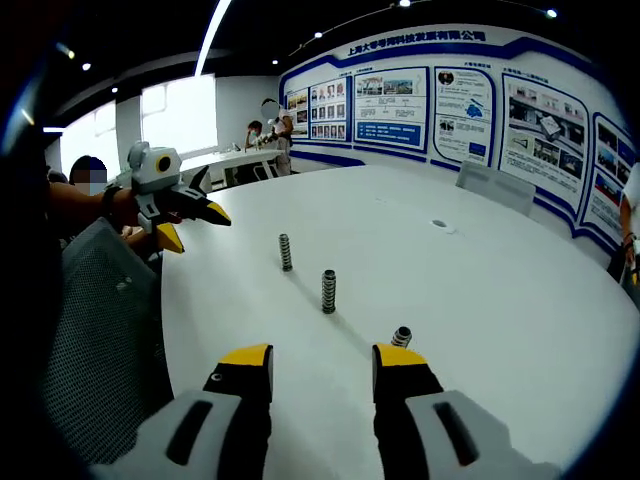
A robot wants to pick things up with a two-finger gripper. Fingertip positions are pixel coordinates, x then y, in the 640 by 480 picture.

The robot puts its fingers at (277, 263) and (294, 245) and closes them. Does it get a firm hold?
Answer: Yes

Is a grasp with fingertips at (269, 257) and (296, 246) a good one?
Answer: Yes

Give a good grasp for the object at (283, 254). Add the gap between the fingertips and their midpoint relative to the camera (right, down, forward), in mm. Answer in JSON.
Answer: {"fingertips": [[275, 251], [295, 255]], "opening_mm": 36, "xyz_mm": [-58, 10, 312]}

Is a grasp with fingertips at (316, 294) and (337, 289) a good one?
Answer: Yes

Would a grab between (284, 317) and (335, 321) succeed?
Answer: No

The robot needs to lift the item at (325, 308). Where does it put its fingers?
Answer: [[304, 292], [353, 296]]

